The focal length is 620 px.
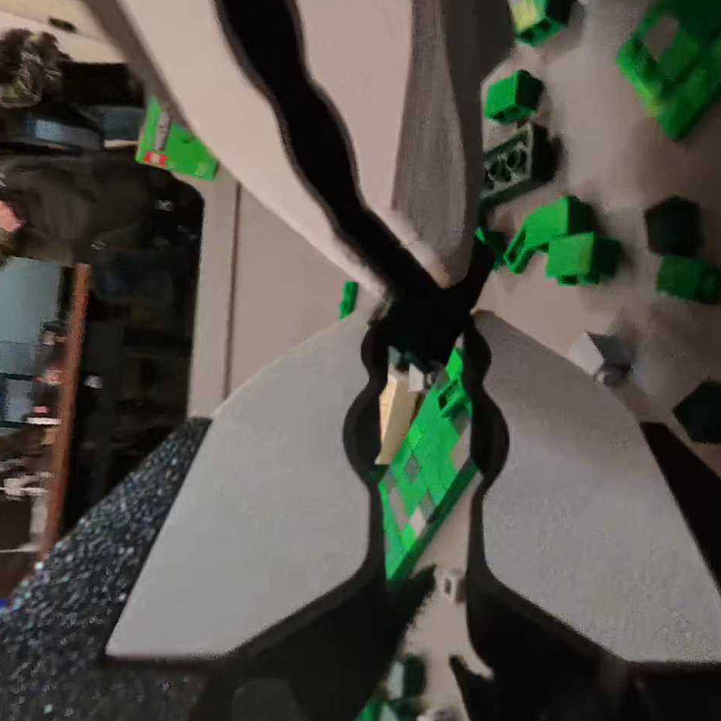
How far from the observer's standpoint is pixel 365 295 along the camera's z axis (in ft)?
0.93

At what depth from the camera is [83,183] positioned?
2.51 meters

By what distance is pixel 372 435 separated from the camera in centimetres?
10.7

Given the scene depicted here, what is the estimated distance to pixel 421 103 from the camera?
3.79 inches

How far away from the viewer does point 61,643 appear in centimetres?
6.7

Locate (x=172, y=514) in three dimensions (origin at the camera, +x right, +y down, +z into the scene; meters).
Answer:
(-0.023, 0.020, 0.081)

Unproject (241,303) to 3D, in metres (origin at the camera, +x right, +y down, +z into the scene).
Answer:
(-0.092, -0.046, 0.504)

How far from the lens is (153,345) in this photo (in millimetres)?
2090

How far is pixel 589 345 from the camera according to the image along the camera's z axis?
13.8 centimetres

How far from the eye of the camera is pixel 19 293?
12.552 feet

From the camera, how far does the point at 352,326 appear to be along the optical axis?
0.392ft

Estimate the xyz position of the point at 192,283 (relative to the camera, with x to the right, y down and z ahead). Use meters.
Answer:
(-1.123, -0.535, 4.366)
